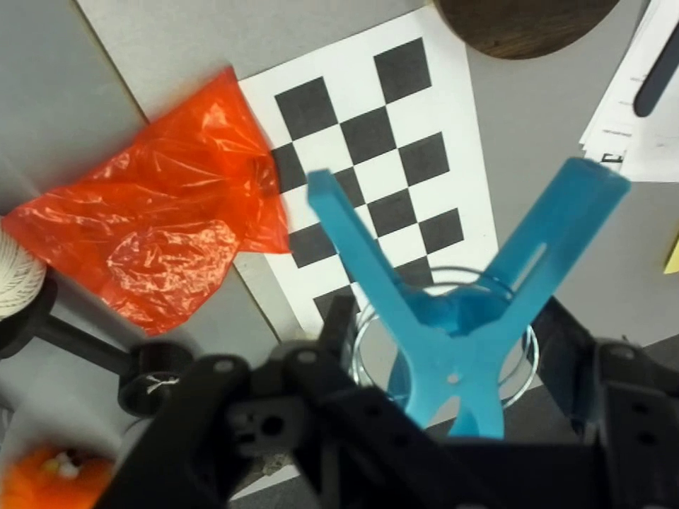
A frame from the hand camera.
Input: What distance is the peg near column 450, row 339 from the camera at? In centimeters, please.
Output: around 15.4 centimeters
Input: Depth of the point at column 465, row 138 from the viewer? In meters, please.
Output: around 0.446 meters
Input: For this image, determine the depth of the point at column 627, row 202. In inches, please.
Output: around 20.5 inches
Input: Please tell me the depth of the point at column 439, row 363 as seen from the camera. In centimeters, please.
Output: around 15.7 centimeters
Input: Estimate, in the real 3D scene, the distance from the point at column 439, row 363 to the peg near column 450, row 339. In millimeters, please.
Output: around 9 millimeters
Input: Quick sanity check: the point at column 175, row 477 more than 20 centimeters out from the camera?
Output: no
